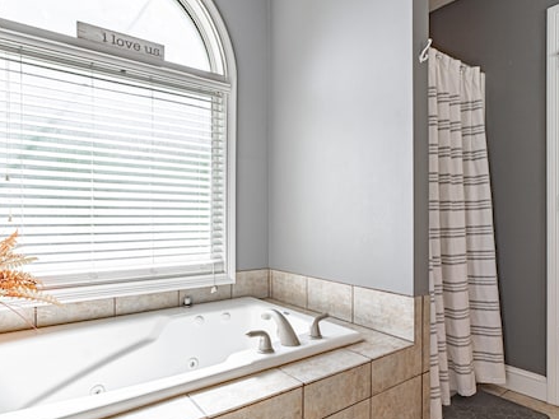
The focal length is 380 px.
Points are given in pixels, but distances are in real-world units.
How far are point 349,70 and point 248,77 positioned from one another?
67 cm

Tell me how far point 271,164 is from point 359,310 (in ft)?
3.21

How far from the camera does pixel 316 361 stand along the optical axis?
53.4 inches

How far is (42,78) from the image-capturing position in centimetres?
157

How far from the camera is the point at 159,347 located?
66.9 inches

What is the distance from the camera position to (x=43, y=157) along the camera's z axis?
5.19 feet

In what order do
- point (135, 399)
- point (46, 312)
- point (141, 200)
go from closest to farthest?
point (135, 399) < point (46, 312) < point (141, 200)

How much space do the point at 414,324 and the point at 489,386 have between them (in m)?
1.11

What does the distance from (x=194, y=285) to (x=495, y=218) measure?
5.93ft

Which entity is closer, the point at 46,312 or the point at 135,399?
the point at 135,399

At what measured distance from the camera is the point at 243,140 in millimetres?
2168

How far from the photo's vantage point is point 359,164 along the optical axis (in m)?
1.74

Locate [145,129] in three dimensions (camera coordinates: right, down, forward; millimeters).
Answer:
(-681, -409, 1857)

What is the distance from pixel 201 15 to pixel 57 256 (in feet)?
4.72

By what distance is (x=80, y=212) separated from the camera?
5.54ft

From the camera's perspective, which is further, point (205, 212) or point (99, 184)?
point (205, 212)

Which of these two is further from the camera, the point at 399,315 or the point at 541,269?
the point at 541,269

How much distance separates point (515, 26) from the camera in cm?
219

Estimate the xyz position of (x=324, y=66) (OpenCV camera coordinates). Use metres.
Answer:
(0.22, -0.73, 1.89)

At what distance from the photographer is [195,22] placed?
203cm

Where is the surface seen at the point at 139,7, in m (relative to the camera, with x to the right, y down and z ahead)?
(-0.73, -1.05, 1.86)

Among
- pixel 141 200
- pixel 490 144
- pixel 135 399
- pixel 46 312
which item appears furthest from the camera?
pixel 490 144

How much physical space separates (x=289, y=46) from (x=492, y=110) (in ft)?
4.22
